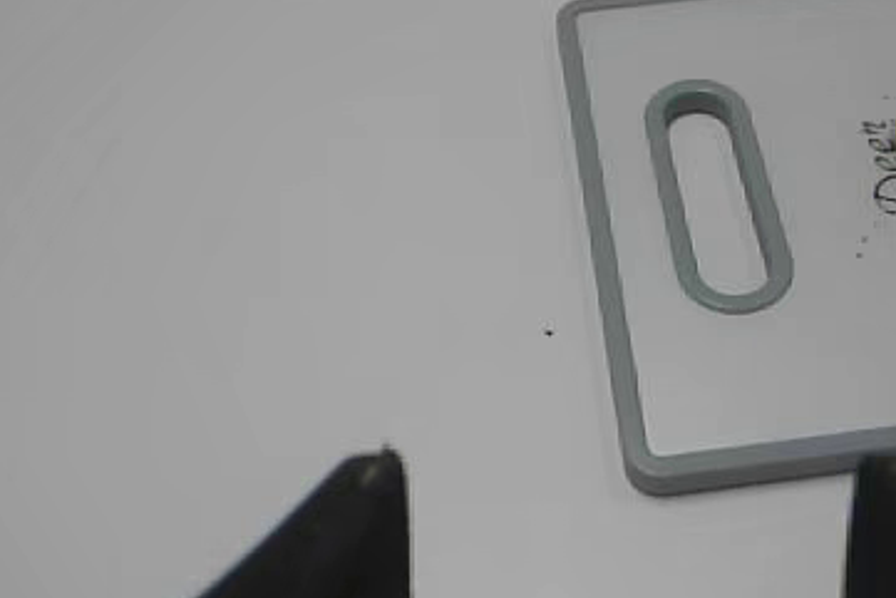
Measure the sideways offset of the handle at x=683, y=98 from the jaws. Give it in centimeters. Right by 2.7 cm.
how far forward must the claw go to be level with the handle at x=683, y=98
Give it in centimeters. 36.3 cm.
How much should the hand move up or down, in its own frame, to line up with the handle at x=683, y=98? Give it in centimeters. Down by 4.9 cm.
